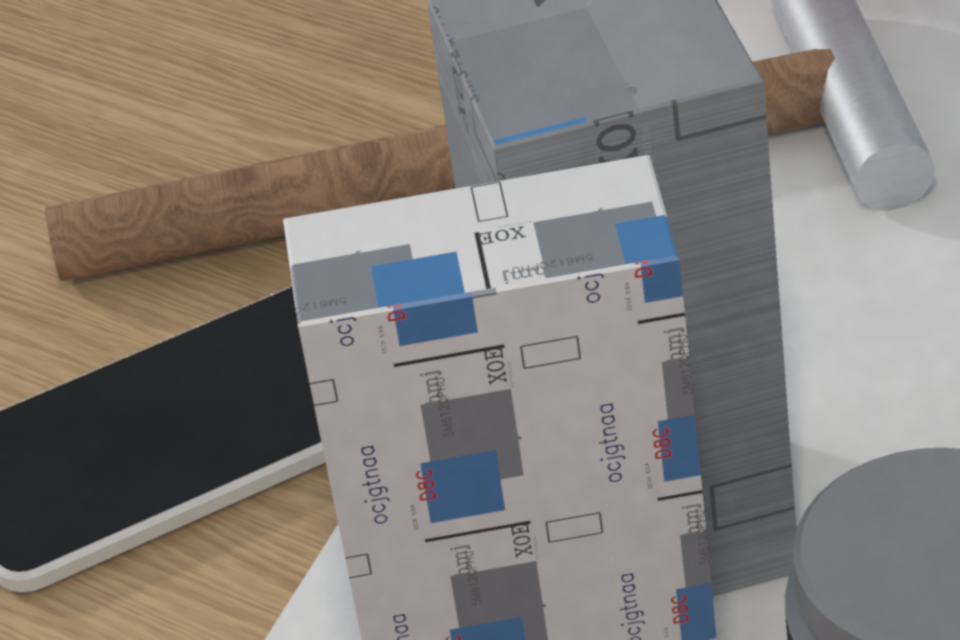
What's the straight distance from the phone near (154, 442) over to the hammer near (263, 194) in meters?
Just about 0.106 m.
Checking: how far is the spot at pixel (205, 342) from the spot at pixel (781, 208) in meters?
Just about 0.193 m.
Depth of the phone near (154, 442) from the viewer in meters?
The camera is 1.001 m from the phone near (154, 442).
Measure the spot at pixel (137, 201) to the spot at pixel (247, 394), straight line. Report lengths in meters.
About 0.090 m apart.
